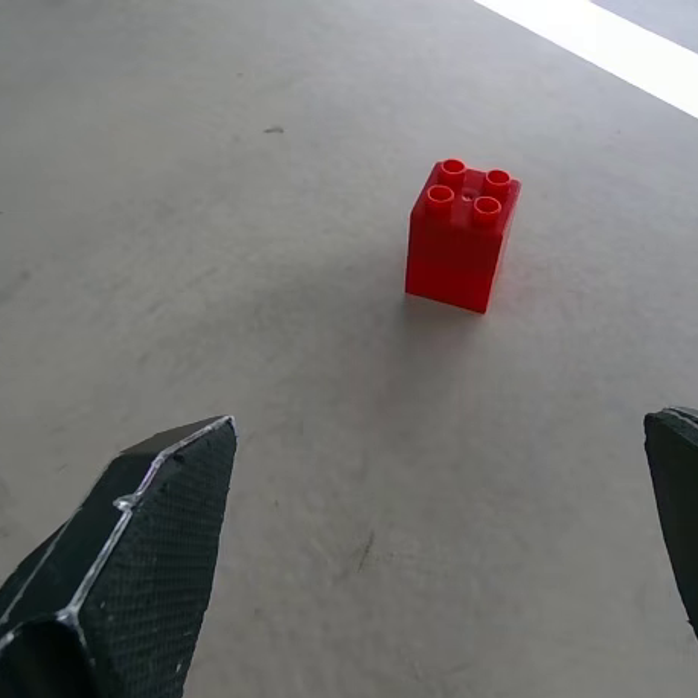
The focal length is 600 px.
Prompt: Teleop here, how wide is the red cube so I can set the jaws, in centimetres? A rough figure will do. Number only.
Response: 3

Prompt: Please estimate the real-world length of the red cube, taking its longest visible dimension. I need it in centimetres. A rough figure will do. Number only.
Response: 5

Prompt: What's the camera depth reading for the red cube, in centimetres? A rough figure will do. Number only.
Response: 19

